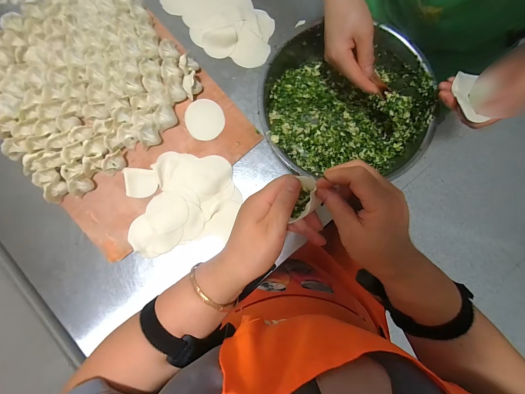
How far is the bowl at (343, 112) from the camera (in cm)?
41.7
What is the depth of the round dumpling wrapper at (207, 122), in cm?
45.0
